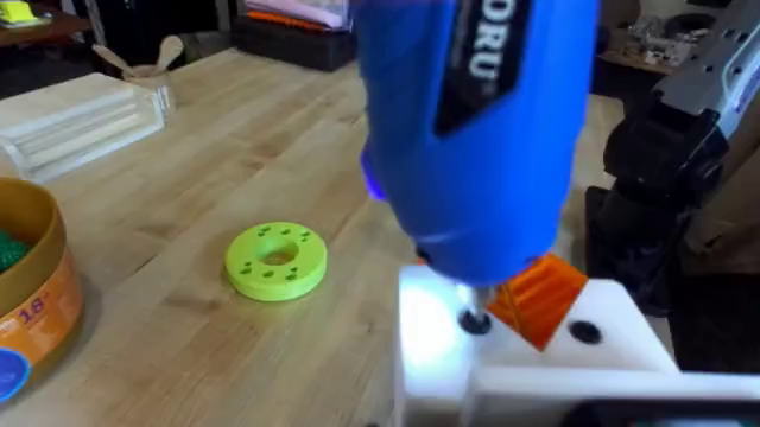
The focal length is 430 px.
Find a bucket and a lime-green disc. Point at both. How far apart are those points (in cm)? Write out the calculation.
Bucket: pixel (40, 290), depth ~ 26.5 cm
Lime-green disc: pixel (276, 259), depth ~ 40.2 cm
Difference in the image plane ~ 11.2 cm
Depth difference = 40.2 - 26.5 = 13.7 cm
Total distance = sqrt(difference in the image plane**2 + depth difference**2) = sqrt(11.2**2 + 13.7**2) = 17.7 cm
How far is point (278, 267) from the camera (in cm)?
37.2
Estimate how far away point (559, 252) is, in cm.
46.1
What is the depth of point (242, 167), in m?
0.54
